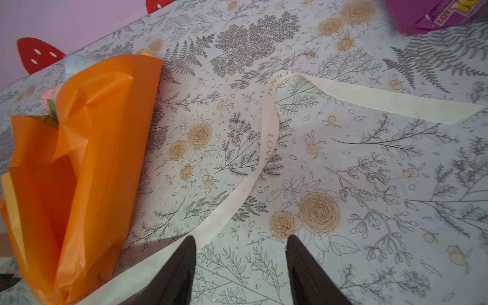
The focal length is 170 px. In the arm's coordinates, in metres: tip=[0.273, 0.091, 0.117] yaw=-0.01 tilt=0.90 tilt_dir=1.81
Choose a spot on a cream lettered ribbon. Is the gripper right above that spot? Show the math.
Cream lettered ribbon: pixel (436, 110)
Going straight down, the gripper lands at: (268, 234)
Error right in the image: about 0.185 m
Error up in the image: about 0.111 m
Image right, in the arm's axes = (cos(yaw), sin(yaw)) = (cos(-0.01), sin(-0.01)) = (1.000, -0.010)
Image up, in the arm's axes = (-sin(yaw), cos(yaw)) = (0.010, 1.000)
Move = error right * image right + error up * image up = 0.185 * (1.000, -0.010) + 0.111 * (0.010, 1.000) = (0.186, 0.109) m
Target = tip + move = (0.273, 0.091) + (0.186, 0.109) = (0.459, 0.200) m
Length of the move = sqrt(0.186^2 + 0.109^2) = 0.216 m
Lined up (within 0.02 m)? 0.216 >= 0.02, so no
